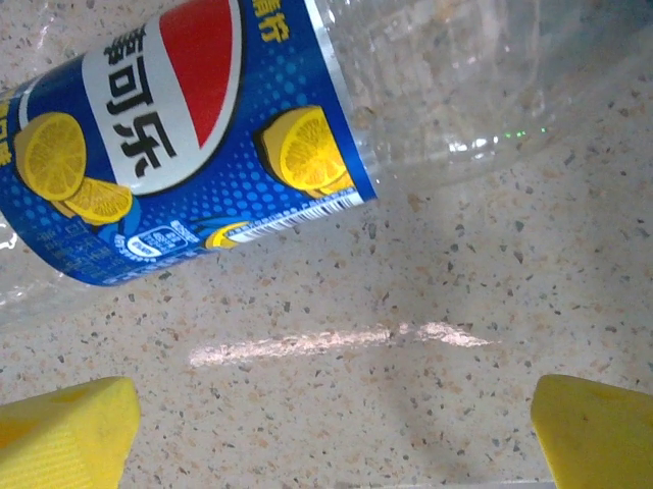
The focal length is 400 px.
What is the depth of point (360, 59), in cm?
12.2
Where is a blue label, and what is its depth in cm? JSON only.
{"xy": [194, 138], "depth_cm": 7.6}
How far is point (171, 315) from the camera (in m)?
0.154
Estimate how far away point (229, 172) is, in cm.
7.9
